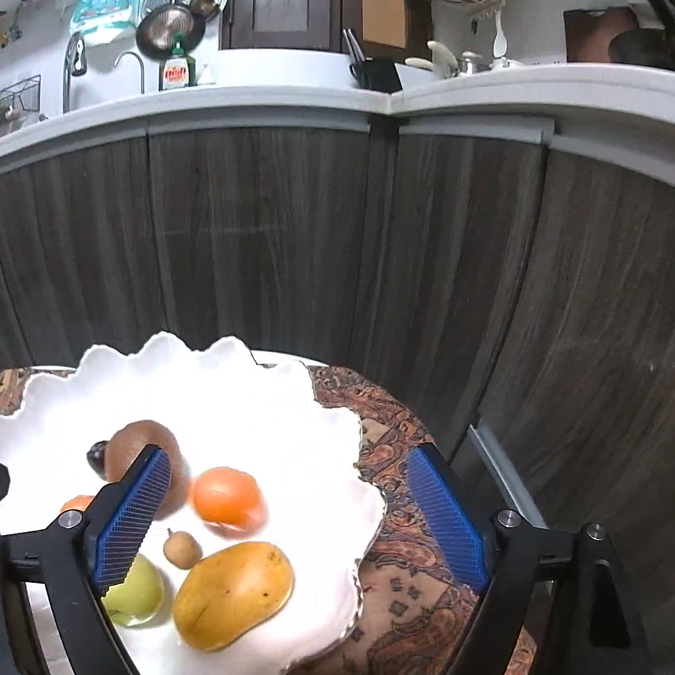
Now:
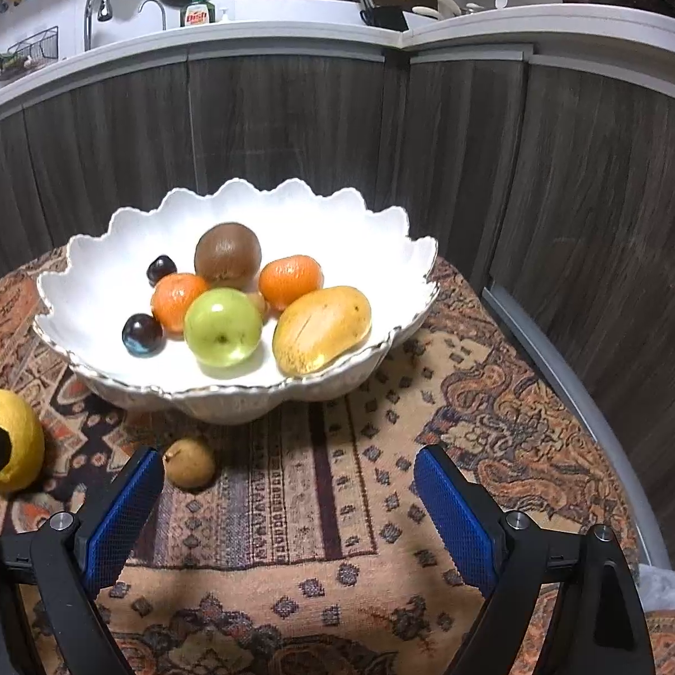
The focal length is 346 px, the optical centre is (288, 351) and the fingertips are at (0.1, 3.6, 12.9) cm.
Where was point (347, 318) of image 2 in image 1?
[252, 608]
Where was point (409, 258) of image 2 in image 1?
[355, 504]
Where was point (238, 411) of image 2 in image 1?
out of view
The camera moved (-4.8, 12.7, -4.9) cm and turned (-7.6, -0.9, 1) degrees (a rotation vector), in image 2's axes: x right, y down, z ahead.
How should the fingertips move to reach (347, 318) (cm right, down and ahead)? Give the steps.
In image 1: (252, 608)
Lens distortion: too large to triangulate
Depth by eye ≈ 20.1 cm
Right of the camera = (x − centre x) × depth ÷ focal length = (347 − 288) × 20.1 ÷ 346 = 3.4 cm
Down from the camera = (y − centre y) × depth ÷ focal length = (318 − 351) × 20.1 ÷ 346 = -1.9 cm
From the fingertips = (right, down, depth) − fingertips = (3.4, -1.9, 20.1) − (0.1, 3.6, 12.9) = (3.3, -5.5, 7.2) cm
Between the fingers? no
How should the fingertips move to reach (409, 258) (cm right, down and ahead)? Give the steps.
In image 1: (355, 504)
Lens distortion: too large to triangulate
Depth by eye ≈ 22.8 cm
Right of the camera ≈ 8.6 cm
Down from the camera ≈ -6.6 cm
From the fingertips = (right, down, depth) − fingertips = (8.6, -6.6, 22.8) − (0.1, 3.6, 12.9) = (8.5, -10.2, 9.9) cm
Between the fingers? no
